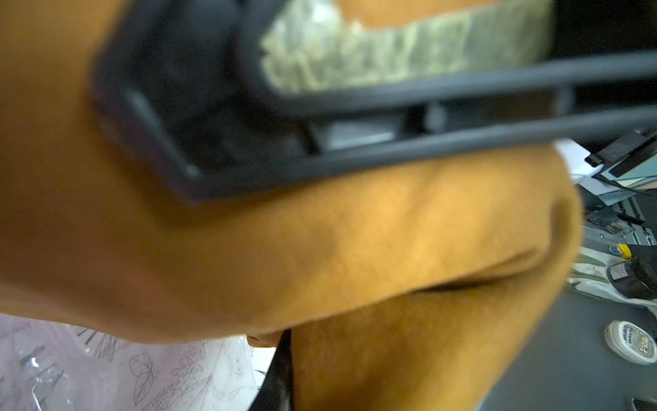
Prompt: how about point (160, 394), is it farther than 60 centimeters from the camera
(yes/no)
Response: no

Prompt: Distance of point (545, 378) from the lens? No need to be exact.
Response: ~40 centimeters

Prompt: What is the distance between the camera and point (302, 377)? No need to be exact.
Response: ~6 centimeters

Prompt: what is distance of point (533, 390) to the camera
No need to be exact.
Response: ~39 centimeters

Prompt: camera to point (287, 350) distance pls
No need to be exact.
Response: ~7 centimeters

Prompt: From the camera, how far is point (570, 395)? No need to be exact.
Response: ~39 centimeters

Prompt: Using depth, how far is point (533, 390) from point (305, 313)? No need to be exact.
Response: ~57 centimeters

Prompt: What is the depth value of point (305, 313)? No need to be exact.
Response: ~5 centimeters

